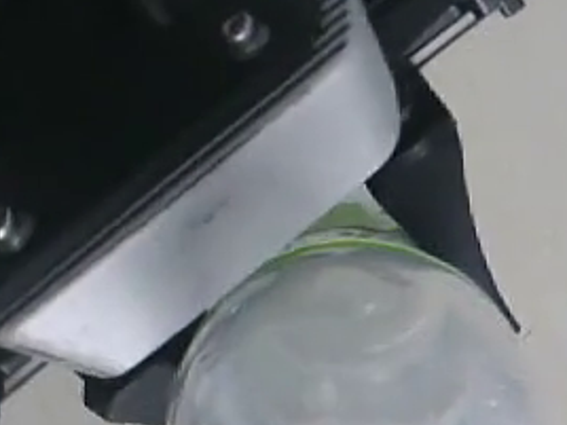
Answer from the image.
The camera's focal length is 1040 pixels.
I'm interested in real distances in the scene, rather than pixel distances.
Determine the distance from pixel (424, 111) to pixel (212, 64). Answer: 82 mm.
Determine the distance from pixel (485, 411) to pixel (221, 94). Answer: 62 mm.
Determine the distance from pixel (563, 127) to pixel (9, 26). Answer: 212 mm.
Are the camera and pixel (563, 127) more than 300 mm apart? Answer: Yes.
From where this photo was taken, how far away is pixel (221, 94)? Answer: 154 mm.
